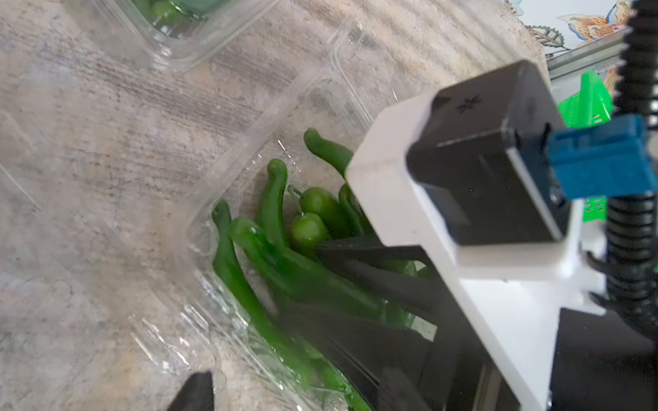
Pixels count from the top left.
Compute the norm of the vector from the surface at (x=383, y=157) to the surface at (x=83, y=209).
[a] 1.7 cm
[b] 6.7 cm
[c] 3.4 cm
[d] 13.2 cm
d
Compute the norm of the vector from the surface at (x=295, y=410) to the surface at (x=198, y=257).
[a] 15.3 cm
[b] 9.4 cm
b
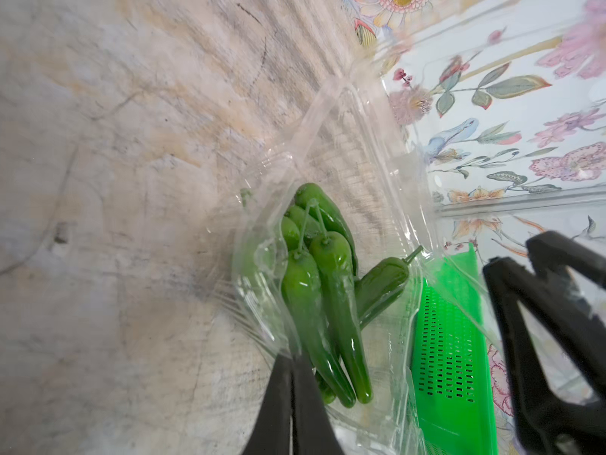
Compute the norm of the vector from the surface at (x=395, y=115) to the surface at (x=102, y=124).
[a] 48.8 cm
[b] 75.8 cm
a
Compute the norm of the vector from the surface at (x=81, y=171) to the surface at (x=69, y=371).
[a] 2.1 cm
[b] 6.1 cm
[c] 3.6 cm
b
